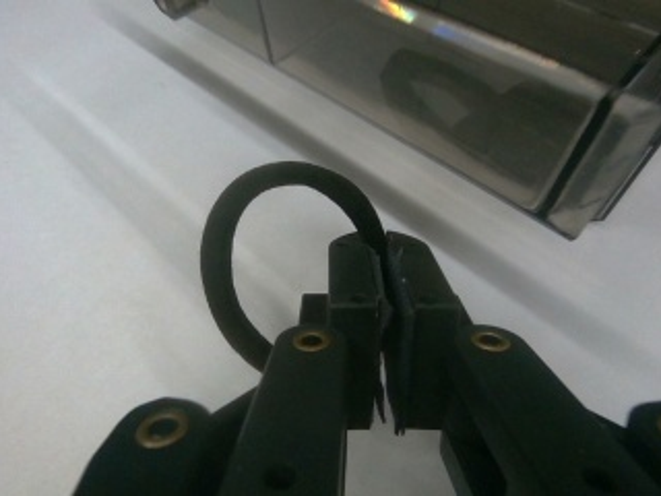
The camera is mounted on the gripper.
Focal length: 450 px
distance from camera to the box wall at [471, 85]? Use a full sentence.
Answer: From the lens, the box wall at [471, 85] is about 7.2 centimeters away.
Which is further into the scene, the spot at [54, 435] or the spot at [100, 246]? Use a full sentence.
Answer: In terms of distance to the camera, between the spot at [54, 435] and the spot at [100, 246] the larger belongs to the spot at [100, 246].
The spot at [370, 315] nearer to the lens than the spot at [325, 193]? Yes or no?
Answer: Yes.
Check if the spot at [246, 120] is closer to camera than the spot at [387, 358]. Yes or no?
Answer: No.
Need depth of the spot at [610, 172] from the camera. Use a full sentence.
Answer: Measured from the camera, the spot at [610, 172] is 7.0 centimeters away.
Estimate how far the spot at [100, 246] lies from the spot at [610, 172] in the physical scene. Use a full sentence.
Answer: In the real scene, the spot at [610, 172] and the spot at [100, 246] are separated by 16.1 centimeters, point to point.
